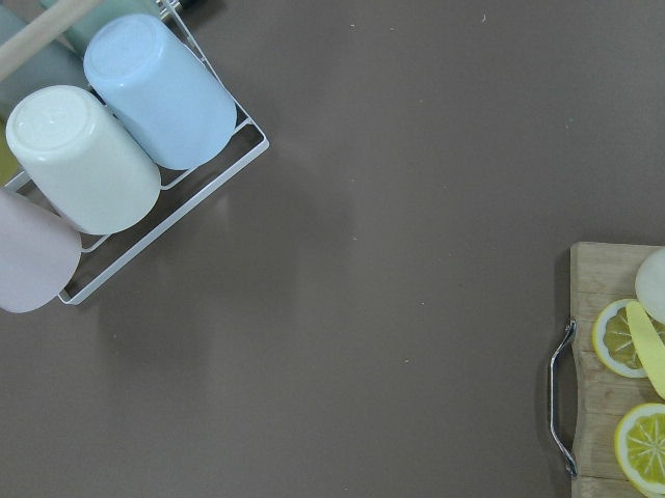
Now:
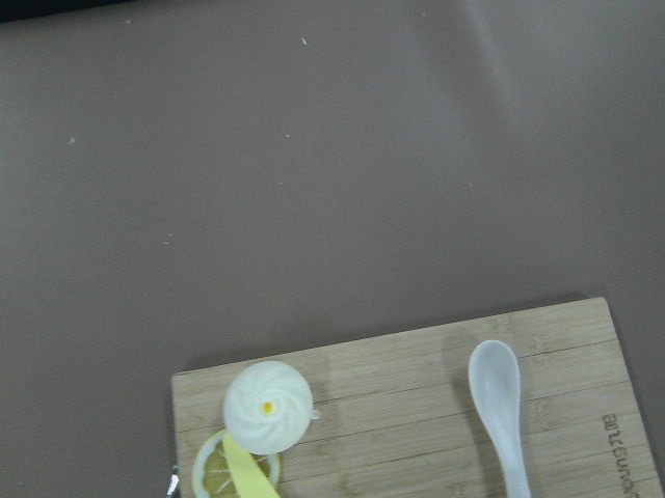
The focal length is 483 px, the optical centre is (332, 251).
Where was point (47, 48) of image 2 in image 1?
out of view
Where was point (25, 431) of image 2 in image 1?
[430, 263]
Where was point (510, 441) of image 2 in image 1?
out of view
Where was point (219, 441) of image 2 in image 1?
[622, 308]
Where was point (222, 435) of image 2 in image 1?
[625, 303]
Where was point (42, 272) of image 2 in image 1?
[453, 132]
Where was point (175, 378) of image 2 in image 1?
[581, 245]
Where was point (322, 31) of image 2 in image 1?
out of view
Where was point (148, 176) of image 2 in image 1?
[557, 64]
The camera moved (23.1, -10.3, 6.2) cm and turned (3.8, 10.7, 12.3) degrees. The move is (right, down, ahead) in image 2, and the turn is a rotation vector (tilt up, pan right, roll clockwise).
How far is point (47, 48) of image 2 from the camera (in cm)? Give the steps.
Match in image 1: out of view, so can't triangulate
Depth by eye ≈ 42.6 cm
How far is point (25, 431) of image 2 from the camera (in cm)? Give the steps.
Match in image 1: (430, 263)
Lens distortion: small
With the camera's turn undone = (430, 263) rotated by (-3.8, -10.7, -12.3) degrees = (343, 283)
Disparity in x = 343 - 25 = 318 px
Pixels from centre = 343 - 332 = 11 px
Depth = (focal length · move right - pixels from centre · move ahead) / disparity = (483 · 23.1 - 11 · 6.2) / 318 = (11157.3 - 68.2) / 318 = 11089.1 / 318 = 34.9 cm
